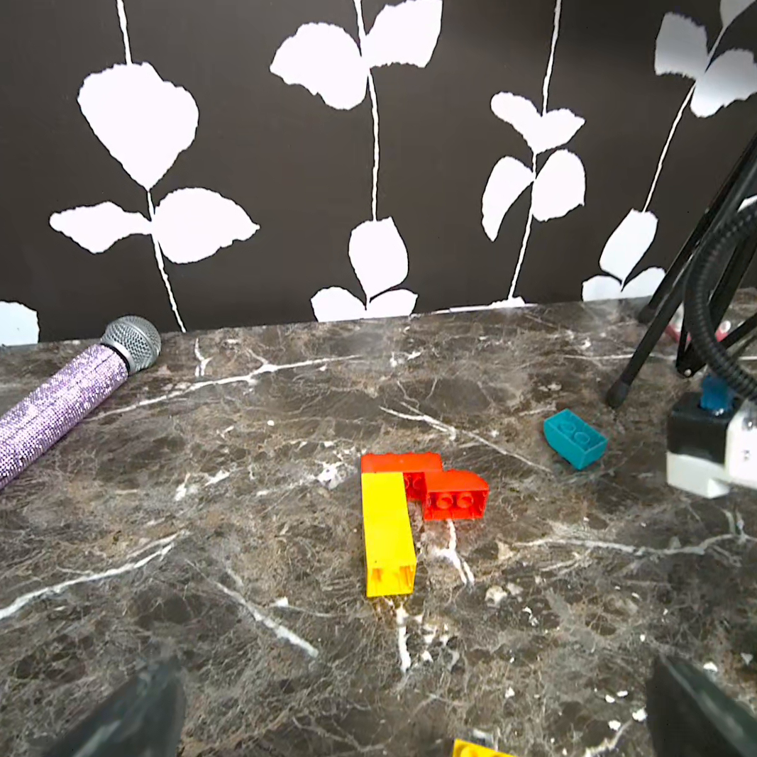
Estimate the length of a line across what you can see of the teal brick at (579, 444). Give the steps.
True span ≈ 5.6 cm
Opposite edges: (548, 418), (598, 460)
Span in the image = √((598 - 548)² + (460 - 418)²) = 65 px
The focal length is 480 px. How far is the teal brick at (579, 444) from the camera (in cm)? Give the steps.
Depth = focal length × true span / span in the image = 480 × 5.6 / 65 = 41.4 cm
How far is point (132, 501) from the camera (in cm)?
36.3
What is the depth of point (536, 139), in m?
0.563
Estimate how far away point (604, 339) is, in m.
0.606
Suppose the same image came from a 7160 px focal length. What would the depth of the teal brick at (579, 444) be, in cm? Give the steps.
Depth = focal length × true span / span in the image = 7160 × 5.6 / 65 = 616.9 cm
